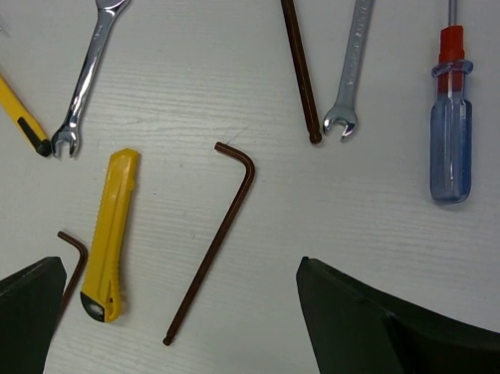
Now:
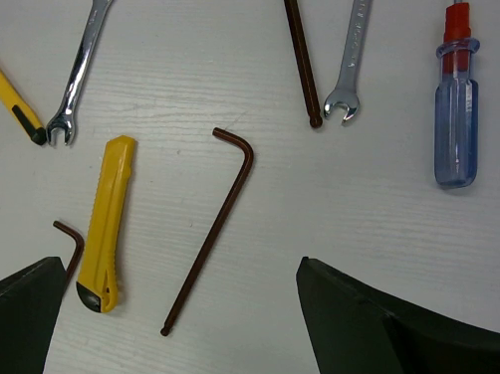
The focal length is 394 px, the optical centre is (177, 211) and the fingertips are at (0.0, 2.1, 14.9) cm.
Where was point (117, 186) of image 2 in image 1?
[120, 198]
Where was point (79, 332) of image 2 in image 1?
[82, 341]
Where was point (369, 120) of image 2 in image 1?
[366, 136]
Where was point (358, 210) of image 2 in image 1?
[356, 224]
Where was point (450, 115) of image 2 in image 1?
[445, 134]
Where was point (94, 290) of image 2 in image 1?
[97, 300]
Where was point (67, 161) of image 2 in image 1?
[71, 173]
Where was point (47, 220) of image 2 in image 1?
[51, 230]
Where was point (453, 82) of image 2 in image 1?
[448, 101]
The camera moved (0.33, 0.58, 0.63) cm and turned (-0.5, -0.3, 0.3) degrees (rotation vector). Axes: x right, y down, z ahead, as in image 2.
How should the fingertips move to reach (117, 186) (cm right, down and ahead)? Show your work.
Same point in image 1: (120, 198)
Lens distortion: small
Corrected for the turn = (120, 198) rotated by (0.5, 0.3, -0.3) degrees = (122, 195)
Disparity in y = 195 - 186 = 9 px, too small to triangulate
Estimated depth ≈ 27.9 cm
Right of the camera = (x - centre x) × depth / focal length = (117 - 177) × 27.9 / 394 = -4.2 cm
Down from the camera = (y - centre y) × depth / focal length = (186 - 211) × 27.9 / 394 = -1.8 cm
Offset = (right, down, depth) - fingertips = (-4.2, -1.8, 27.9) - (0.0, 2.1, 14.9) = (-4.2, -3.9, 13.0) cm
Between the fingers? no
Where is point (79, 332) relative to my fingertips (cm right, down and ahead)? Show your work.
Same point in image 1: (82, 341)
Lens distortion: small
Corrected for the turn = (82, 341) rotated by (0.5, 0.3, -0.3) degrees = (85, 338)
Disparity in x = 85 - 79 = 6 px, too small to triangulate
Estimated depth ≈ 29.1 cm
Right of the camera = (x - centre x) × depth / focal length = (79 - 177) × 29.1 / 394 = -7.2 cm
Down from the camera = (y - centre y) × depth / focal length = (332 - 211) × 29.1 / 394 = 8.9 cm
Offset = (right, down, depth) - fingertips = (-7.2, 8.9, 29.1) - (0.0, 2.1, 14.9) = (-7.2, 6.8, 14.2) cm
Between the fingers? no
